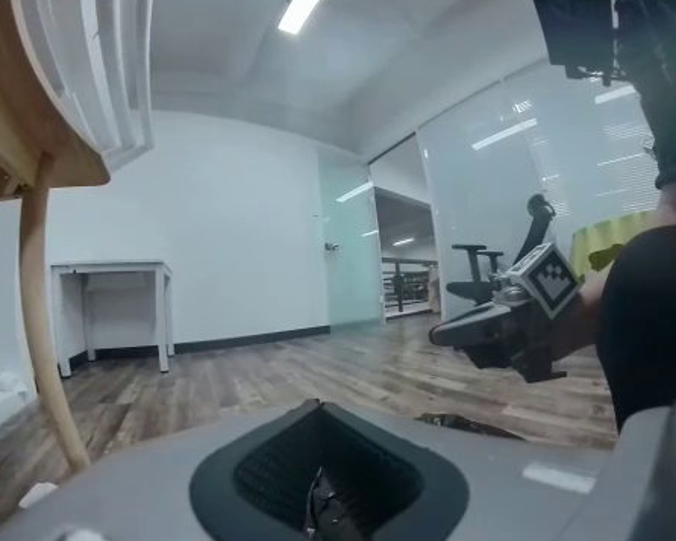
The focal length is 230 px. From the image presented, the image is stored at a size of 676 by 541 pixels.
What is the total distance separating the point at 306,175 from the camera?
275.0 cm

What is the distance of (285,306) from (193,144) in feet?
6.658

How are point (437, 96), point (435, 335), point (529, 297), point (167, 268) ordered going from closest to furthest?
1. point (529, 297)
2. point (435, 335)
3. point (167, 268)
4. point (437, 96)

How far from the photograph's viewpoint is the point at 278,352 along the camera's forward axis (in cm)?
180.1

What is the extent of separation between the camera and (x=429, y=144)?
2.504 metres

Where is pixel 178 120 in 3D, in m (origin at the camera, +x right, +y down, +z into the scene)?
(-1.687, -1.694, 1.937)

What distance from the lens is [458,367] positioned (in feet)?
3.919

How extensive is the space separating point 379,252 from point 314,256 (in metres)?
1.030

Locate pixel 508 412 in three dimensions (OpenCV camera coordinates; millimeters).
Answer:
(633, 497, 645)

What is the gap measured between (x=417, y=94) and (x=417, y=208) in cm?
214.8

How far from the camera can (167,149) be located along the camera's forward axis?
6.096 feet

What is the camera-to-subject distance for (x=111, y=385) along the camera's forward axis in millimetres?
854

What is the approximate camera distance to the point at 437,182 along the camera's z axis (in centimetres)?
247.3

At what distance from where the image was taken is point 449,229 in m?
2.390

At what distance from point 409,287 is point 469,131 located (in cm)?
258.6

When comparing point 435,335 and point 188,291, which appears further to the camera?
point 188,291

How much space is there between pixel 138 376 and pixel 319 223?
7.682ft

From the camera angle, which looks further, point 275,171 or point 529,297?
point 275,171

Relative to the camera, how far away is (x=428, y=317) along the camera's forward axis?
3.376 metres

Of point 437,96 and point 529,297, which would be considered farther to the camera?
point 437,96

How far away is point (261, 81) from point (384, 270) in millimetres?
3259

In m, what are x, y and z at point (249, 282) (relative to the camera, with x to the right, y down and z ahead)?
(-0.891, 0.114, 2.194)

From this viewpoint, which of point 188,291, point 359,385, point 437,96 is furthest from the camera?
point 437,96
